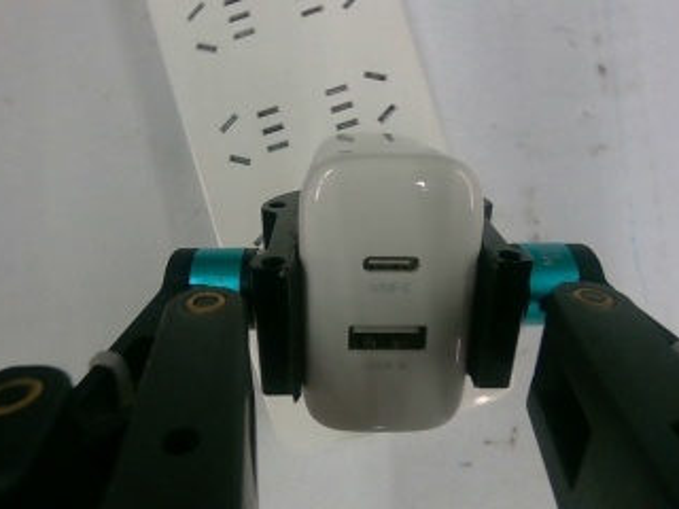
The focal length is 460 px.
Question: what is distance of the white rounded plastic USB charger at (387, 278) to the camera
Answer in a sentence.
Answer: From the viewpoint of this photo, the white rounded plastic USB charger at (387, 278) is 0.090 metres away.

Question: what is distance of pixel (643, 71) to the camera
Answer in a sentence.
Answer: From the viewpoint of this photo, pixel (643, 71) is 0.184 metres away.

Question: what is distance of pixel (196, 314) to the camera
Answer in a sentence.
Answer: From the viewpoint of this photo, pixel (196, 314) is 0.074 metres away.

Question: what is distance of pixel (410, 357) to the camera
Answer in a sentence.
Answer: From the viewpoint of this photo, pixel (410, 357) is 0.094 metres away.

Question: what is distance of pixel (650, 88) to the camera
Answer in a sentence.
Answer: From the viewpoint of this photo, pixel (650, 88) is 0.184 metres away.

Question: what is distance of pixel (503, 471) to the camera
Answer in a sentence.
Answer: From the viewpoint of this photo, pixel (503, 471) is 0.185 metres away.

